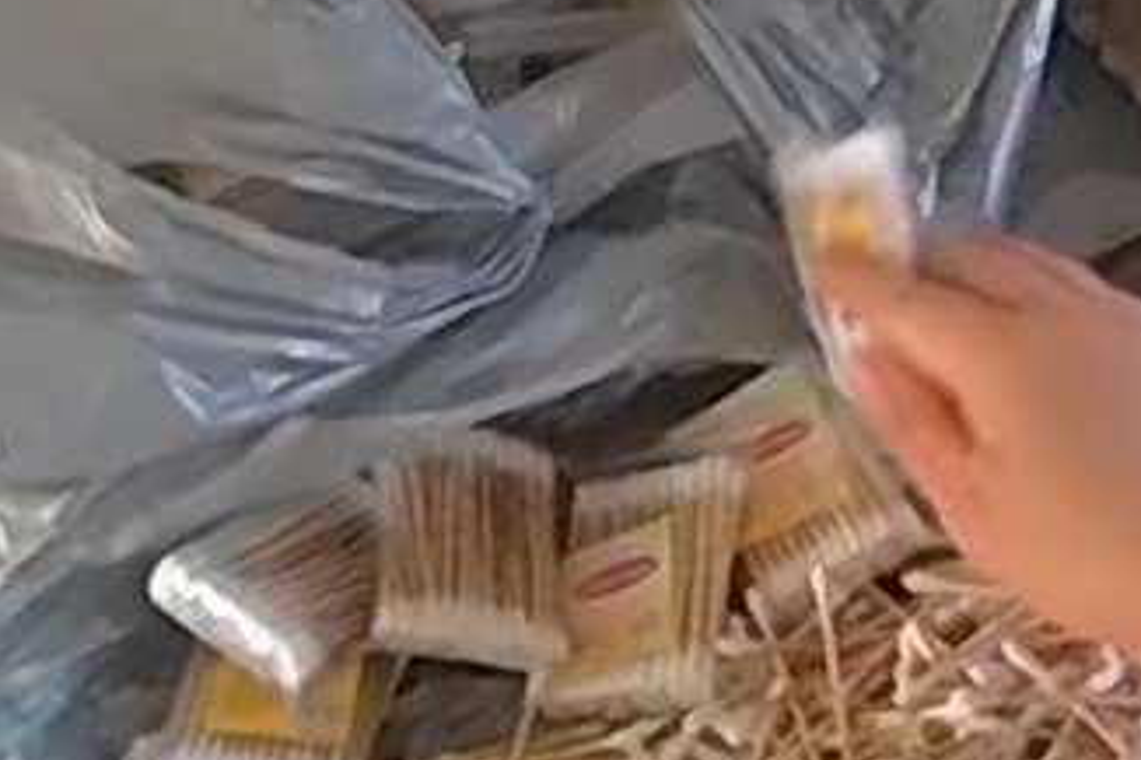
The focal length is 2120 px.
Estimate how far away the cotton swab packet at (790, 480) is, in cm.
61.2
